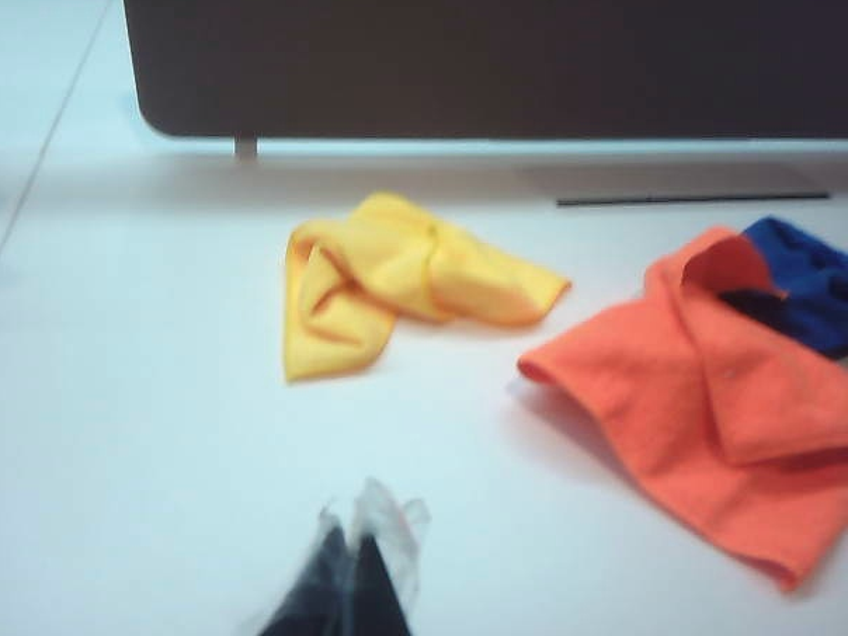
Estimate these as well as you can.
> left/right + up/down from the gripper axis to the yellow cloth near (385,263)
left 14 millimetres; down 136 millimetres
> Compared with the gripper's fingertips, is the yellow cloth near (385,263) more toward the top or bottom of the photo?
top
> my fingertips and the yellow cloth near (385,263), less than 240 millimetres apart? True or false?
false
